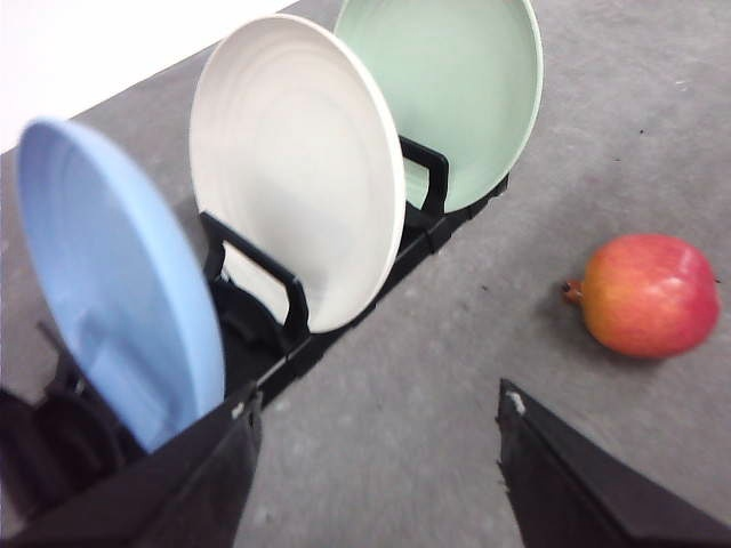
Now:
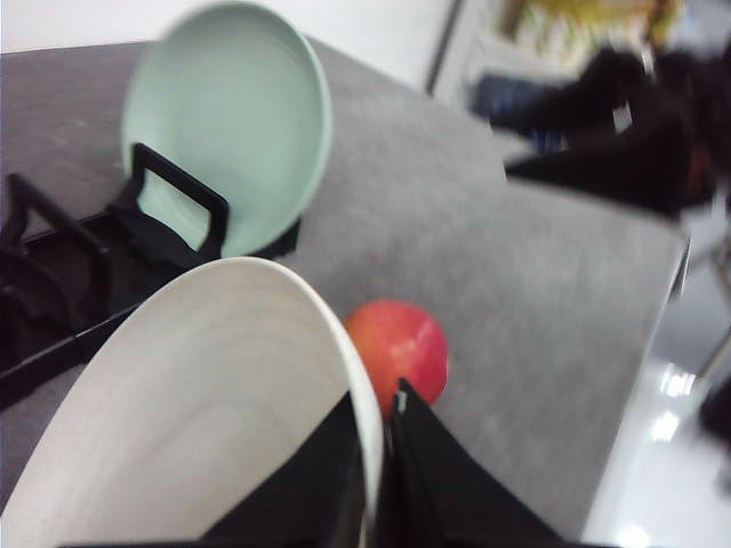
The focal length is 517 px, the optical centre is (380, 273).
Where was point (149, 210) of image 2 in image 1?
hidden
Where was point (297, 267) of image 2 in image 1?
[513, 204]
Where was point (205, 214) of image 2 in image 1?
[425, 172]
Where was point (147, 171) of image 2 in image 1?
hidden
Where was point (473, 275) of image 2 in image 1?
[716, 176]
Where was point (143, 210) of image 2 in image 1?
hidden
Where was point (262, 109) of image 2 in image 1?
[461, 49]
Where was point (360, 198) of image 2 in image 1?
[562, 111]
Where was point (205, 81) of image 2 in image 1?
[397, 34]
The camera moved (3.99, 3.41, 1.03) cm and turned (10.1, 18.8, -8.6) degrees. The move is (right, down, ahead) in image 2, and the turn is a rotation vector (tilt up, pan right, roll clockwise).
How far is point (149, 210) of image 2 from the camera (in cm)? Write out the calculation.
Match in image 1: hidden, so can't triangulate
Depth: about 43.4 cm
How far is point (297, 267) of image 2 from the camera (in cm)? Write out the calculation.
Match in image 1: (513, 204)
Lens distortion: small
Without the rotation = (513, 204) rotated by (-10.1, -18.8, 8.6) degrees = (342, 304)
Parallax in x = 342 - 297 = 45 px
Pixels from centre = 342 - 380 = -38 px
Depth = (focal length * move right - pixels from centre * move ahead) / parallax = (517 * 3.99 - (-38) * 1.03) / 45 = (2062.83 - (-39.14)) / 45 = 2101.97 / 45 = 46.7 cm
